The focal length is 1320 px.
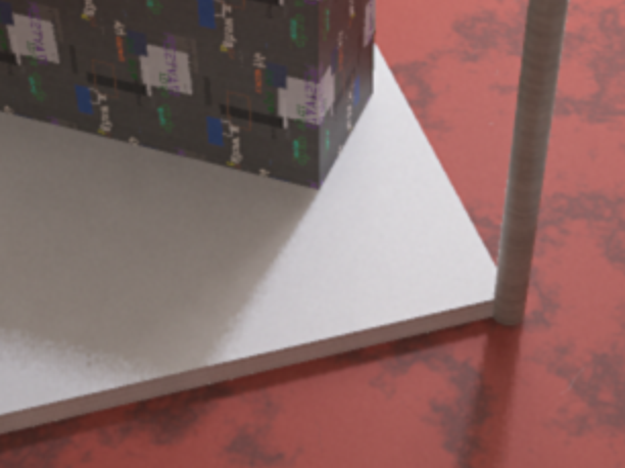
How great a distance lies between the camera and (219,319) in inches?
17.47

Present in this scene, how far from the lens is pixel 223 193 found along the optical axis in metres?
0.488

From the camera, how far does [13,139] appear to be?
511 millimetres

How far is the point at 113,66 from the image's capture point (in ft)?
1.584

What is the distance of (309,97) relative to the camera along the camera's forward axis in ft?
1.504

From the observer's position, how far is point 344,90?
1.594 feet

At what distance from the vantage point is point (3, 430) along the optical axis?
423mm
